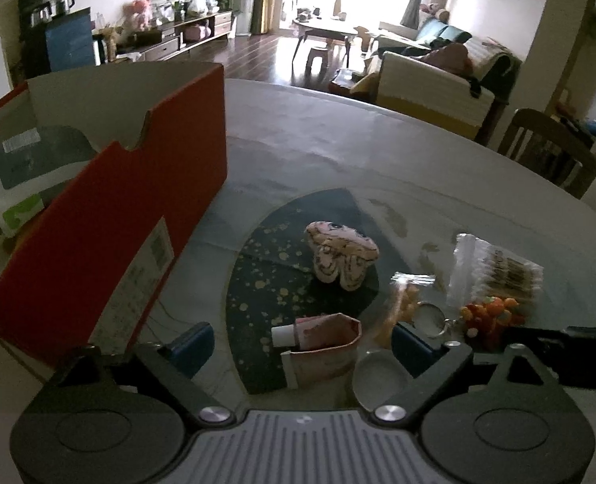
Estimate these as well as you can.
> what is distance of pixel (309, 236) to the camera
around 202 mm
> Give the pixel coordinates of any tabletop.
(346, 156)
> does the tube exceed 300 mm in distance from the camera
no
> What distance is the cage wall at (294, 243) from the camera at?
cage wall not visible
